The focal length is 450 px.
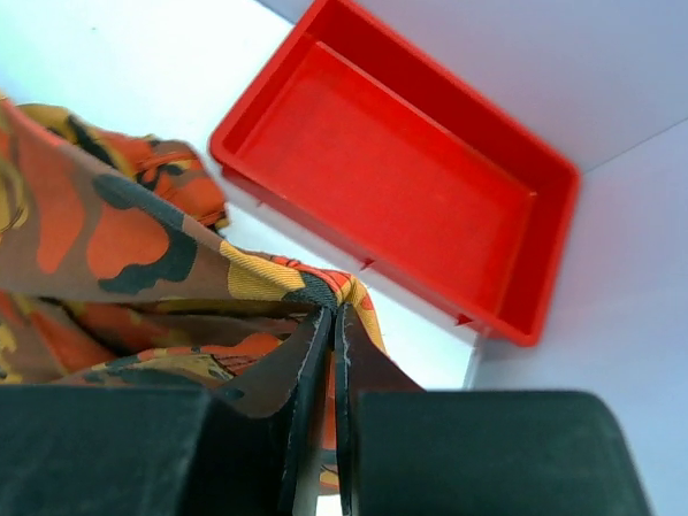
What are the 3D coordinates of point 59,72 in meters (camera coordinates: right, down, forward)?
(-0.315, -0.205, 0.502)

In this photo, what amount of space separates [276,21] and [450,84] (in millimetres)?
254

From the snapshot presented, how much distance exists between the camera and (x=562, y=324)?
53.3 cm

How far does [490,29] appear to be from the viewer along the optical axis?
0.534 metres

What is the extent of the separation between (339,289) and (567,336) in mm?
466

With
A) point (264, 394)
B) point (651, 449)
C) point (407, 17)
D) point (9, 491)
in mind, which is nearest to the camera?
point (9, 491)

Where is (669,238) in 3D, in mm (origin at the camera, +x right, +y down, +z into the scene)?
(339, -20, 457)

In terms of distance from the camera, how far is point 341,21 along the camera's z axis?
587 mm

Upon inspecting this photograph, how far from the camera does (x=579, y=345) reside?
1.620 ft

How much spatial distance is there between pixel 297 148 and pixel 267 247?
138 millimetres

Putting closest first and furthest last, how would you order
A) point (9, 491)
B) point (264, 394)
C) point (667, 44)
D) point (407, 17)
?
point (9, 491) → point (264, 394) → point (667, 44) → point (407, 17)

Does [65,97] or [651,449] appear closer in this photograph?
[651,449]

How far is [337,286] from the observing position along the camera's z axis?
0.140 m

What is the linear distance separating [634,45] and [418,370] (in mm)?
438

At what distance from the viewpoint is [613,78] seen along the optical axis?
51.9 cm

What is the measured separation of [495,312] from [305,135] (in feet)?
1.135

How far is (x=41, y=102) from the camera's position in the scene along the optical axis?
48.6cm

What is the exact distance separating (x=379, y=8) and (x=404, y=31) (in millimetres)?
43

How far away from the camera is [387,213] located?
23.31 inches

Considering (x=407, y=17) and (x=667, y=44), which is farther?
(x=407, y=17)

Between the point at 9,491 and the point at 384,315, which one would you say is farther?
the point at 384,315

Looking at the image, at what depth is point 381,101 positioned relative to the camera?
2.096 ft

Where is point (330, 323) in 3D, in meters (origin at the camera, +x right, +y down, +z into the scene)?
(-0.004, 0.018, 0.124)
